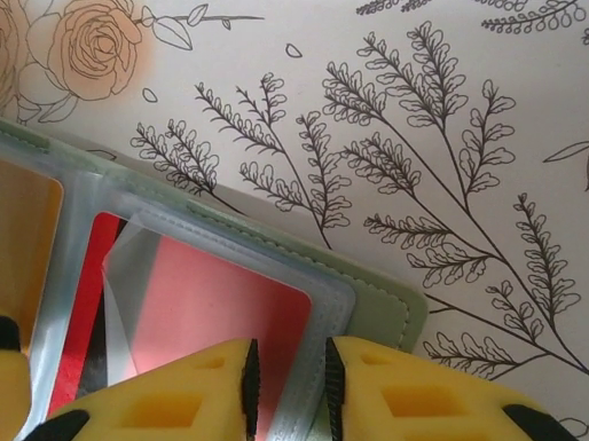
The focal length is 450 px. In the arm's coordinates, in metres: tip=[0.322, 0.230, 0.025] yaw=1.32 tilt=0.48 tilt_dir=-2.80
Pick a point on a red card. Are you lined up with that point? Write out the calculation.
Red card: at (210, 314)
Where the gripper would land: (299, 348)
Gap right in the picture ≈ -0.020 m
Gap up in the picture ≈ 0.006 m
Picture right, in the arm's axes = (cos(yaw), sin(yaw)) = (cos(1.32), sin(1.32)) = (0.248, 0.969)
Picture up, in the arm's axes = (-sin(yaw), cos(yaw)) = (-0.969, 0.248)
Move = gap right × picture right + gap up × picture up = -0.020 × (0.248, 0.969) + 0.006 × (-0.969, 0.248) = (-0.011, -0.018) m
Goal = tip + move = (0.322, 0.230) + (-0.011, -0.018) = (0.311, 0.212) m
Length of the move = √((-0.011)² + (-0.018)²) = 0.021 m
Lined up (within 0.02 m)? 0.021 ≥ 0.02, so no
